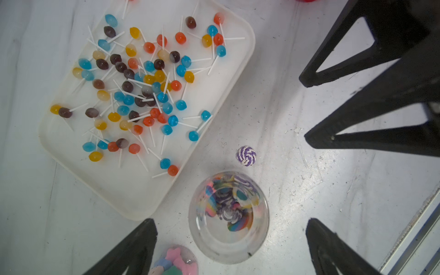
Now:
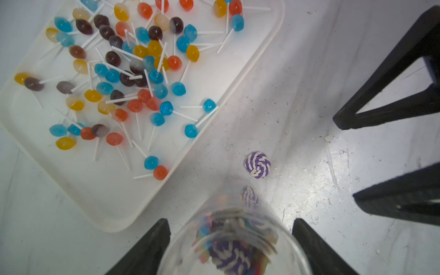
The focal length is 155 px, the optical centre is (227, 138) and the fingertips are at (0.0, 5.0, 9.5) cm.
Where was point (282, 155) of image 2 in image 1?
[264, 146]
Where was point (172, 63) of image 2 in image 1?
[174, 85]
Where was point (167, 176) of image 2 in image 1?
[178, 172]
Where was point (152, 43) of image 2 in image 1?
[158, 72]
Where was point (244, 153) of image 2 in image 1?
[235, 148]
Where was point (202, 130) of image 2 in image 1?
[202, 134]
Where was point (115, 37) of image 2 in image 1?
[128, 70]
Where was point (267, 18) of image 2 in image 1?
[243, 45]
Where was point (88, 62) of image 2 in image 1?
[110, 92]
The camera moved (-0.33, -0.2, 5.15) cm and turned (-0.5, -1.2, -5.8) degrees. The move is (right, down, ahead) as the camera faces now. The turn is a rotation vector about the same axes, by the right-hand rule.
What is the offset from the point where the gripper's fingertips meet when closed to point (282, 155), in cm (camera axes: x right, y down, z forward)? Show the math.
In image 1: (264, 146)
Lens distortion: small
Corrected for the turn = (264, 146) rotated by (0.5, 1.2, 5.8) degrees = (266, 149)
Parallax in x = 266 - 282 = -16 px
Pixels from centre = 266 - 227 = 39 px
Depth = (focal length * move right - pixels from centre * move ahead) / parallax = (155 * (-0.33) - 39 * 5.15) / (-16) = (-51.15 - 200.85) / (-16) = -252 / (-16) = 15.8 cm
Right of the camera = (x - centre x) * depth / focal length = (282 - 227) * 15.8 / 155 = 5.6 cm
Down from the camera = (y - centre y) * depth / focal length = (155 - 138) * 15.8 / 155 = 1.7 cm
Offset = (right, down, depth) - fingertips = (5.6, 1.7, 15.8) - (0.0, 5.0, 9.5) = (5.6, -3.3, 6.3) cm
Between the fingers? no
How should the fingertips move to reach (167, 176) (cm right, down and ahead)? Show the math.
In image 1: (178, 172)
Lens distortion: small
Corrected for the turn = (178, 172) rotated by (0.5, 1.2, 5.8) degrees = (179, 165)
Parallax in x = 179 - 167 = 12 px
Pixels from centre = 179 - 227 = -48 px
Depth = (focal length * move right - pixels from centre * move ahead) / parallax = (155 * (-0.33) - (-48) * 5.15) / 12 = (-51.15 - (-247.2)) / 12 = 196.05 / 12 = 16.3 cm
Right of the camera ~ -6.4 cm
Down from the camera ~ 3.8 cm
Offset = (right, down, depth) - fingertips = (-6.4, 3.8, 16.3) - (0.0, 5.0, 9.5) = (-6.4, -1.2, 6.8) cm
Between the fingers? no
